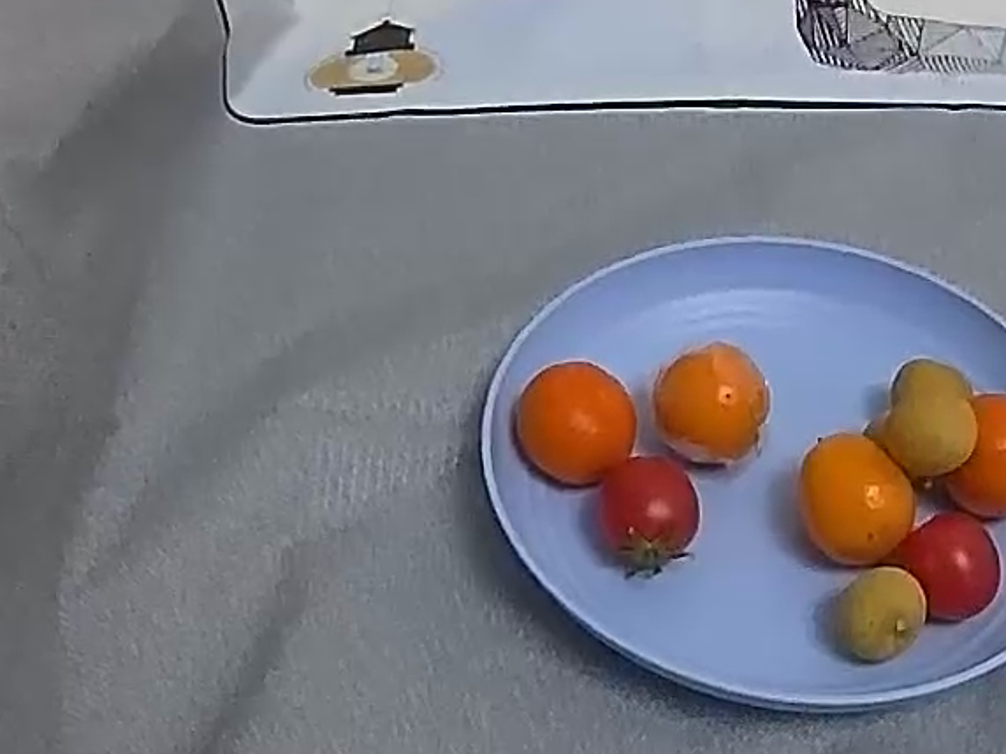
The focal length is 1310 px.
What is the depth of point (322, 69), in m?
0.604
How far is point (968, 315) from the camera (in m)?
0.426
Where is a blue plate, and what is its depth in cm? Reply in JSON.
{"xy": [739, 619], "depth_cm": 37.7}
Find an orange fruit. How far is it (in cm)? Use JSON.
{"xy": [855, 501], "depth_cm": 37.0}
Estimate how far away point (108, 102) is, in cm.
43.0
